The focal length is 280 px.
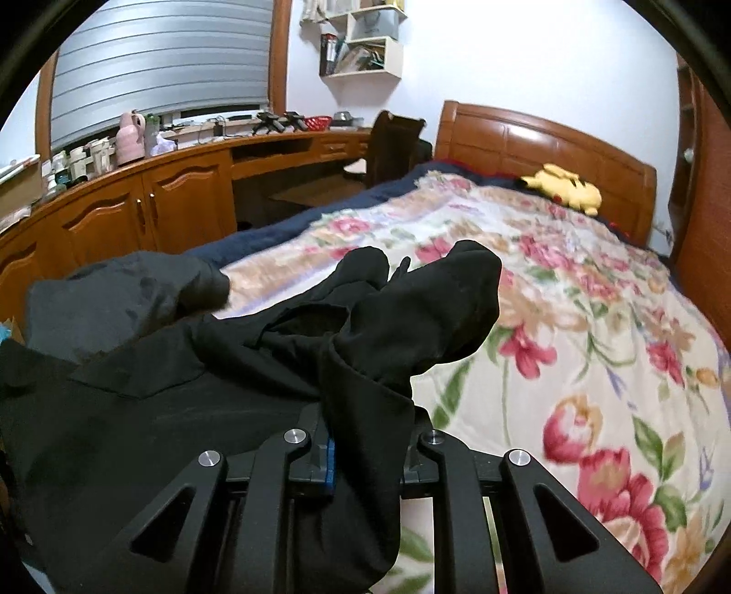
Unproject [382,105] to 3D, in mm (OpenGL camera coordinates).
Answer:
(93, 1292, -1486)

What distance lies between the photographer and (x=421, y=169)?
1184 mm

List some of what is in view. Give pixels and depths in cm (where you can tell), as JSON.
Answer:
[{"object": "garment", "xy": [375, 329], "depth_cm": 10.2}, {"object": "yellow plush", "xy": [567, 188], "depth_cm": 96.9}, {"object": "wooden headboard", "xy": [539, 133], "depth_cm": 107.5}, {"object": "wooden desk", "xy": [174, 183], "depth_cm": 77.8}, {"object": "window blind", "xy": [160, 60]}]

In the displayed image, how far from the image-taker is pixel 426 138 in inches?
57.70

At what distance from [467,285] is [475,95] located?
1695 millimetres

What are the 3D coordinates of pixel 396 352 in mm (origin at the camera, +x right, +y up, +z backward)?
(10, -13, -99)

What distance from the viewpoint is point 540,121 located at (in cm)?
105.4

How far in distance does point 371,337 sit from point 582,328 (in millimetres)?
393

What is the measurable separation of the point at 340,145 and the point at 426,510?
1.66 metres

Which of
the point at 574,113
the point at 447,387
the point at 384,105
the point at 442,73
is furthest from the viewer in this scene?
the point at 384,105

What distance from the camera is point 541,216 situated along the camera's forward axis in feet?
2.76

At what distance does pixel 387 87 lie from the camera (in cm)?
140.2

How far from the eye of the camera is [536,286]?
1.430 feet

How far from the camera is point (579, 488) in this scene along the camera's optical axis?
15.9 cm

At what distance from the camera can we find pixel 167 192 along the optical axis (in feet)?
2.52

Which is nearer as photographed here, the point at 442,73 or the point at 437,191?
the point at 437,191

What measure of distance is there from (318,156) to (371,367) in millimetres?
1521

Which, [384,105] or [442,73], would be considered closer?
[442,73]
